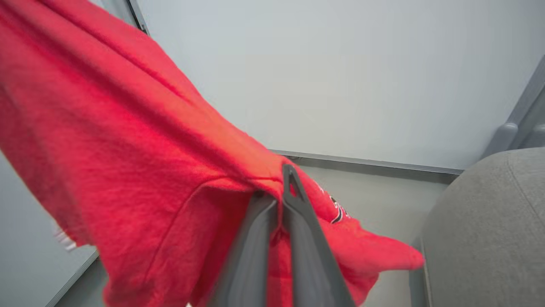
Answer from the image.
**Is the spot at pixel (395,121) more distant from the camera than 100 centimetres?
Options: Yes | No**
No

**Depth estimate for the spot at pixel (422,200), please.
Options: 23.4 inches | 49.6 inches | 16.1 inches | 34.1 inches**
23.4 inches

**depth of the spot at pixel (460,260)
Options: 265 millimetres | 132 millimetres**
265 millimetres

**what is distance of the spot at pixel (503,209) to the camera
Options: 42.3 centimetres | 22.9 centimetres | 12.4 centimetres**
22.9 centimetres

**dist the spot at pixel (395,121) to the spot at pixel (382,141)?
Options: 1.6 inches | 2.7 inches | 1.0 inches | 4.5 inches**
2.7 inches

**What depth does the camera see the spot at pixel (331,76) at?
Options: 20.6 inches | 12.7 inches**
20.6 inches

